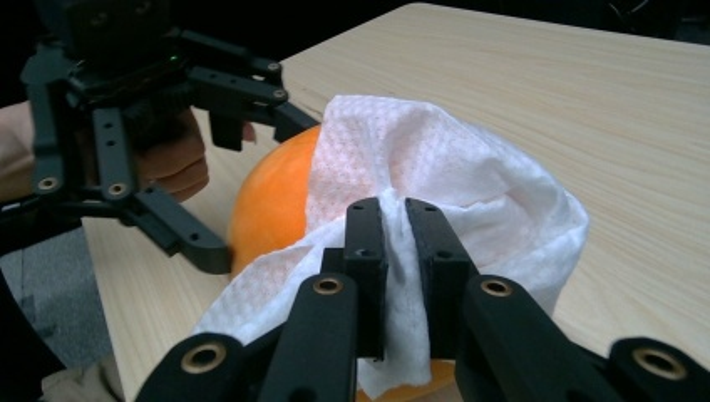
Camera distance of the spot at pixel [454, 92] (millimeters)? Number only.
400
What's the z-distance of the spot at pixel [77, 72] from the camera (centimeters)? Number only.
15.4
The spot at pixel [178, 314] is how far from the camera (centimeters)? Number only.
25.4
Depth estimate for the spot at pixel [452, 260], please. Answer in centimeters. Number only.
7.3
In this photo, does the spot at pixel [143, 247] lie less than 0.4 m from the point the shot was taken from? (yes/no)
Yes.
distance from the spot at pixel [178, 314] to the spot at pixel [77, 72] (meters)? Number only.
0.167
